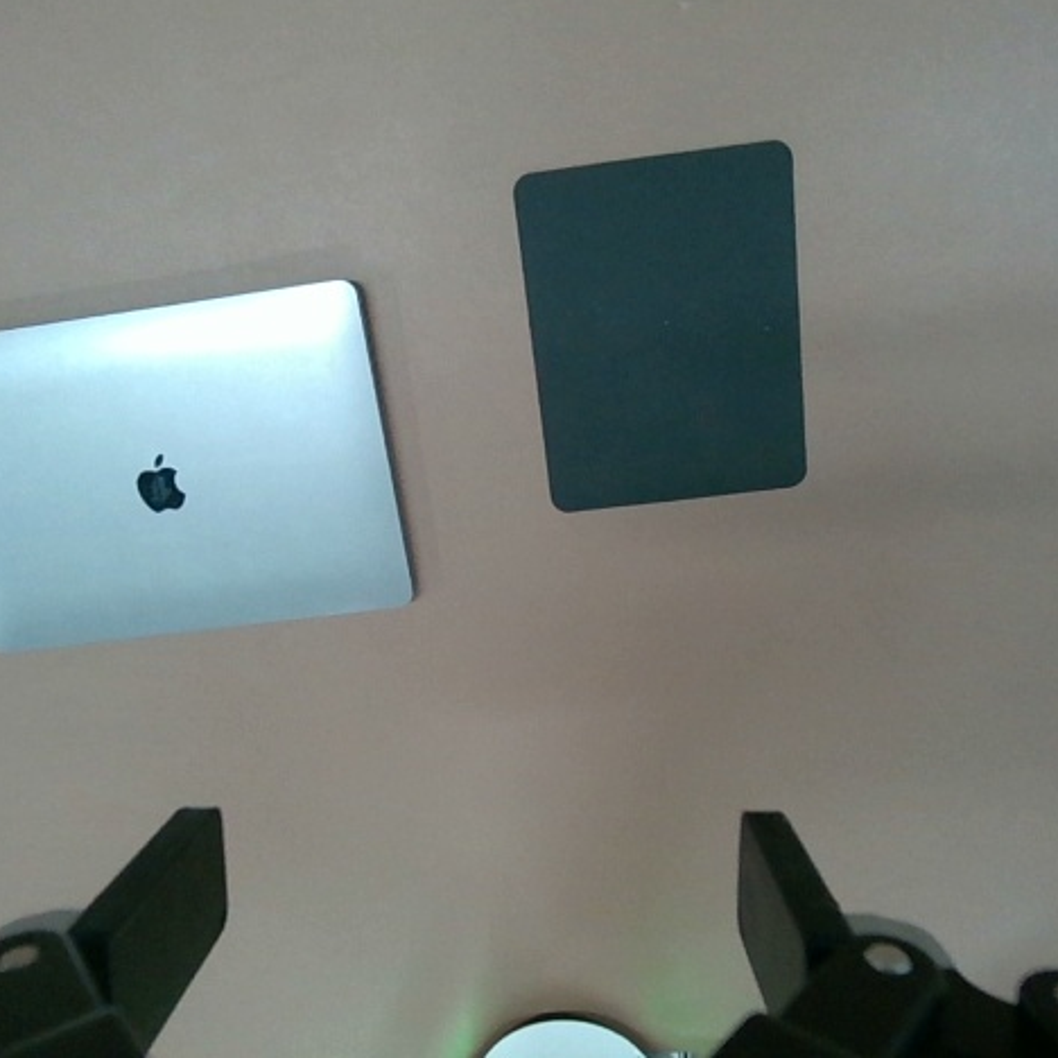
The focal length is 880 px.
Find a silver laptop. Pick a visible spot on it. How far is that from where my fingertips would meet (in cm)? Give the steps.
Where the fingertips would meet: pixel (481, 856), depth: about 16.4 cm
Silver laptop: pixel (150, 471), depth: about 56.6 cm
Ahead = object depth - fingertip depth = 56.6 - 16.4 = 40.2 cm
Right of the fingertips: about -24.0 cm
Down from the fingertips: about -9.7 cm
Straight-line distance = sqrt(ahead^2 + right^2 + down^2) = sqrt(40.2^2 + (-24.0)^2 + (-9.7)^2) = 47.8 cm
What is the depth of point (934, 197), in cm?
51.5
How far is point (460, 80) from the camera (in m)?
0.504
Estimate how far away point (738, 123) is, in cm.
50.7
